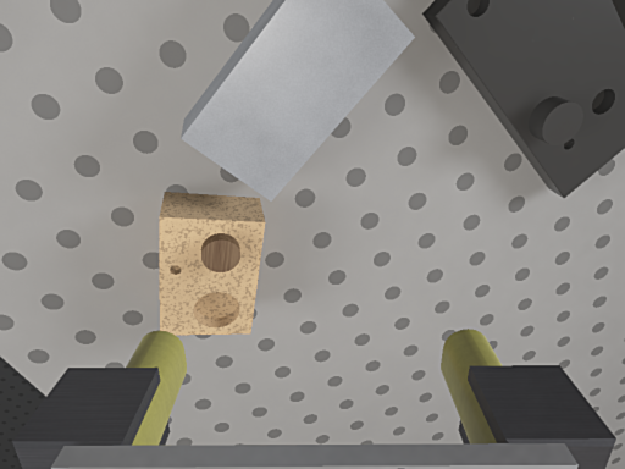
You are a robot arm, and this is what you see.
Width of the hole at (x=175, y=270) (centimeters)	0.6 centimetres
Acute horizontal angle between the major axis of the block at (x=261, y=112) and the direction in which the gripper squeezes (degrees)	47 deg
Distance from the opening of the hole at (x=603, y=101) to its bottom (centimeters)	0.9 centimetres
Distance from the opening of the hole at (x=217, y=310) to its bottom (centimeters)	0.9 centimetres
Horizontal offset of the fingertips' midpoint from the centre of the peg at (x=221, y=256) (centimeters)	4.6 centimetres
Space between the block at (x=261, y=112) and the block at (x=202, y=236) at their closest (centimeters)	1.4 centimetres
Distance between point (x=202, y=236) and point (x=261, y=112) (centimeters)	7.7 centimetres
